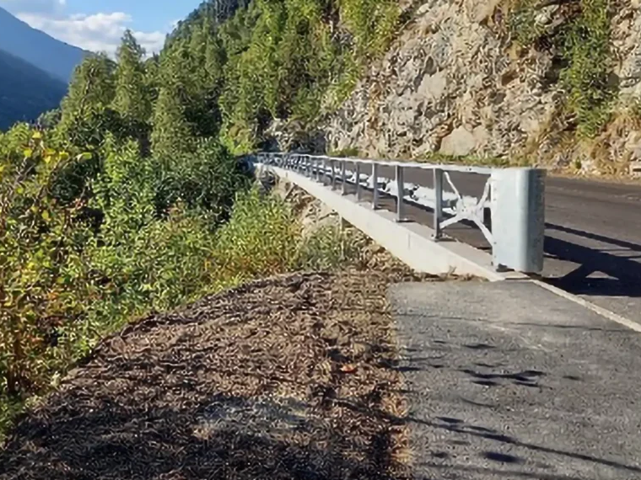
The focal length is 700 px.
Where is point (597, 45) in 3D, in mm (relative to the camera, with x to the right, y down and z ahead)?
(9074, -6395, 22757)

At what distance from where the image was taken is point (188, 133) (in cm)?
5100

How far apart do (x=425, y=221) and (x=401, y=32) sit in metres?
34.9

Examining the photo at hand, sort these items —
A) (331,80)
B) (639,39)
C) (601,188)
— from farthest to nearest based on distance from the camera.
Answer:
(331,80) → (639,39) → (601,188)

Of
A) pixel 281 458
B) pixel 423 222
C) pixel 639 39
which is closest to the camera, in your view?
pixel 281 458

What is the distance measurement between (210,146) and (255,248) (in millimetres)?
25949

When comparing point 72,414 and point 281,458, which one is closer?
point 281,458

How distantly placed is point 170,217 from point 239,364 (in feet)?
34.8

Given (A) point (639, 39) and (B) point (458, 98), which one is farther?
(B) point (458, 98)

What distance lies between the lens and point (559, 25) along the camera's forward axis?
25.4 metres

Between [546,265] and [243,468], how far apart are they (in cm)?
478

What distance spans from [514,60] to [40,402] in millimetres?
27031

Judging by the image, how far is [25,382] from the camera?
5.95 meters

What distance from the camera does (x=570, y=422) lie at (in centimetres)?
328

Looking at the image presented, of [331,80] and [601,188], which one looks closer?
[601,188]

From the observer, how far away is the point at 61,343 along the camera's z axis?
7.35 m

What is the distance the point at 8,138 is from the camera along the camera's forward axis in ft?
32.7

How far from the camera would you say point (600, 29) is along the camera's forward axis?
75.0 ft

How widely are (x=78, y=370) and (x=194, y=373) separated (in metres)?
1.19

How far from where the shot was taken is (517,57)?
28080mm

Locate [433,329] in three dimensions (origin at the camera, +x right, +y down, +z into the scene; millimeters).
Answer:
(786, 622, 4825)

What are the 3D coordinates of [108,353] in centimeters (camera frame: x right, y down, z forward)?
(-170, 91, 562)

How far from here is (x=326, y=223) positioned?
14.5 meters
